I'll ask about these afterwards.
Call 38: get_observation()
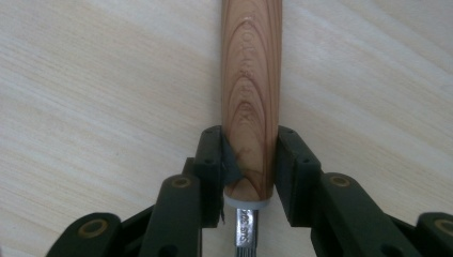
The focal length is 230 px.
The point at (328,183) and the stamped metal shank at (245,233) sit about 45 millimeters from each other.
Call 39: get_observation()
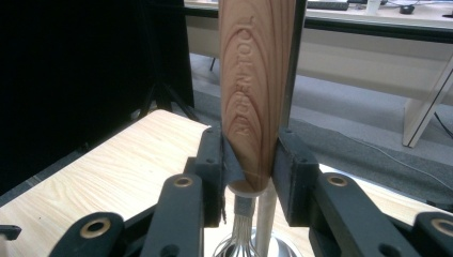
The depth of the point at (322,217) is 70 millimeters.
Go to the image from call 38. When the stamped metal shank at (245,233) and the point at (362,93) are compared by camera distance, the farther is the point at (362,93).
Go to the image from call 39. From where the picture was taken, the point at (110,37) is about 1209 millimeters away.
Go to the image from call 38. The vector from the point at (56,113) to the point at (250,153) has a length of 106 millimeters.
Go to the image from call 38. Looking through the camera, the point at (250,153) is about 89 millimeters away.
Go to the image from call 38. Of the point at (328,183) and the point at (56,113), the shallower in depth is the point at (328,183).
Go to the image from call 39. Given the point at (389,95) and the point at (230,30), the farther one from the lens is the point at (389,95).
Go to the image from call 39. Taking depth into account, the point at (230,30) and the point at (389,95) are 2612 millimeters apart.
